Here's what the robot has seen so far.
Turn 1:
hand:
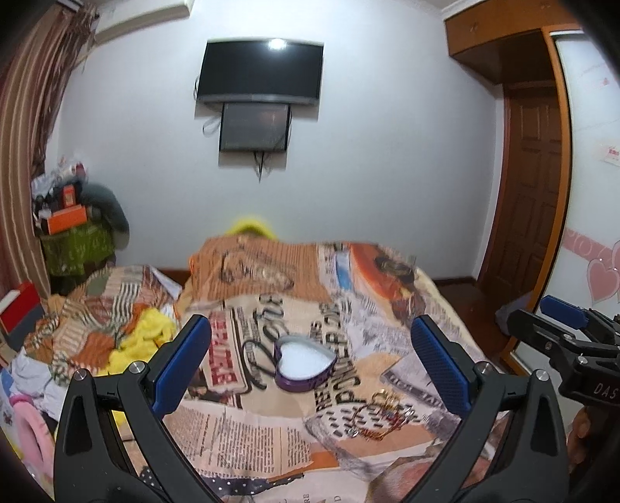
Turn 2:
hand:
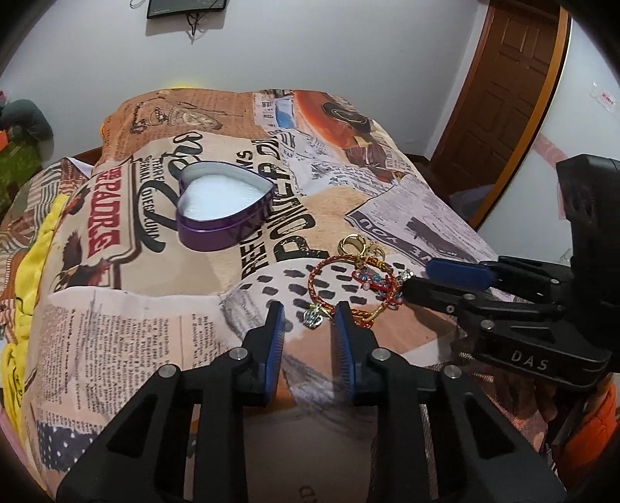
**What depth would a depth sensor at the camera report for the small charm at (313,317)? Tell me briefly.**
Close to 13.2 centimeters.

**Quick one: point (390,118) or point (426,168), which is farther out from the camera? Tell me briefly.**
Point (426,168), by depth.

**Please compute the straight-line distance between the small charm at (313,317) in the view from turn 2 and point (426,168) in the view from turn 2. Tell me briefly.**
I'd say 233.1 centimeters.

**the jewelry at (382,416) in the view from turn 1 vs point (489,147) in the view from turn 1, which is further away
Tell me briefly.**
Probably point (489,147) in the view from turn 1.

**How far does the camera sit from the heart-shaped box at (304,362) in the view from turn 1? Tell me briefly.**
About 34.4 centimeters.

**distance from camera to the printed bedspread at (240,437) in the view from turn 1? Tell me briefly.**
The camera is 20.0 centimeters from the printed bedspread at (240,437) in the view from turn 1.

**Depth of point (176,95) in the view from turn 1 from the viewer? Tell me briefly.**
It's 109.6 centimeters away.

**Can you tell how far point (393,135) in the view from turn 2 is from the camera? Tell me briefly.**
About 174.7 centimeters.

